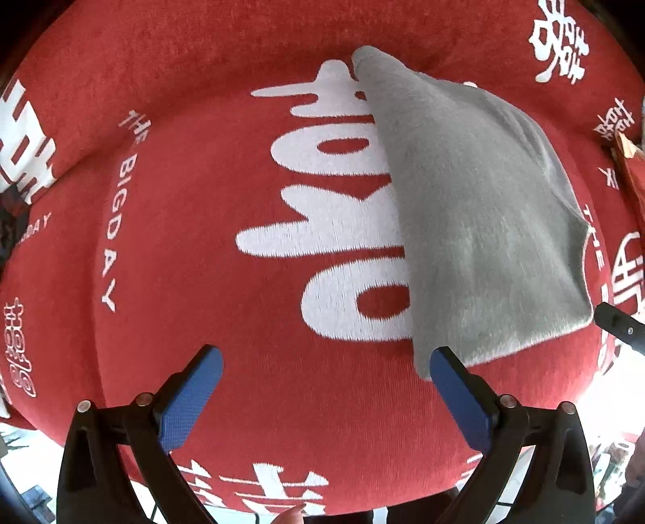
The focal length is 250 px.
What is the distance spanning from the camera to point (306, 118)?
8.96 inches

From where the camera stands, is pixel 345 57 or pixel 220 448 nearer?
pixel 220 448

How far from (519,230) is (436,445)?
8.12 inches

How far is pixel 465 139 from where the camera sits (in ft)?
0.617

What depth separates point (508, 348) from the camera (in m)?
0.139

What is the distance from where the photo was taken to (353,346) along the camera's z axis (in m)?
0.182

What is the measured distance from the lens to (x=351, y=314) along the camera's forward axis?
186mm

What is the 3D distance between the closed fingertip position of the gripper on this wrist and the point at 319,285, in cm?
6.4

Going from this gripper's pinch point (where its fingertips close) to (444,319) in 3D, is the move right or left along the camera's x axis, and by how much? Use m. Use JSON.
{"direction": "right", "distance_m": 0.083}

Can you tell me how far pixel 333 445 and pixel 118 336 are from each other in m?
0.239

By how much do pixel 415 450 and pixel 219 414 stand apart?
17.6 centimetres

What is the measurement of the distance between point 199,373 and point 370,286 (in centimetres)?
13.9

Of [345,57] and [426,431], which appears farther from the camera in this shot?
[345,57]

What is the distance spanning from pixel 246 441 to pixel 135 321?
156 mm

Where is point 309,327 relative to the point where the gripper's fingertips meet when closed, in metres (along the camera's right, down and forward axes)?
(-0.010, 0.010, 0.055)

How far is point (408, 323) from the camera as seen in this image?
0.185 meters

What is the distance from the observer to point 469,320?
0.145 meters

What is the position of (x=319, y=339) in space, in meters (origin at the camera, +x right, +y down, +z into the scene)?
(-0.003, 0.054, 0.184)

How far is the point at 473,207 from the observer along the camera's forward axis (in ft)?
0.545

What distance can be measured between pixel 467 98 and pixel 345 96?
152mm

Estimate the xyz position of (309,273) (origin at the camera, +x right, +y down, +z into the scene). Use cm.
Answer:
(-1.0, 0.3, 19.3)

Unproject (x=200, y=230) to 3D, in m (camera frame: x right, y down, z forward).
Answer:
(-0.111, -0.035, 0.204)

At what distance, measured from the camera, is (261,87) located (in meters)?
0.230

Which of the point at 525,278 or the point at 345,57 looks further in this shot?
the point at 345,57

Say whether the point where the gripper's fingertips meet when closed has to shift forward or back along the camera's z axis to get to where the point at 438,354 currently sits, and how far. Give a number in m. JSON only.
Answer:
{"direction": "back", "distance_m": 0.032}
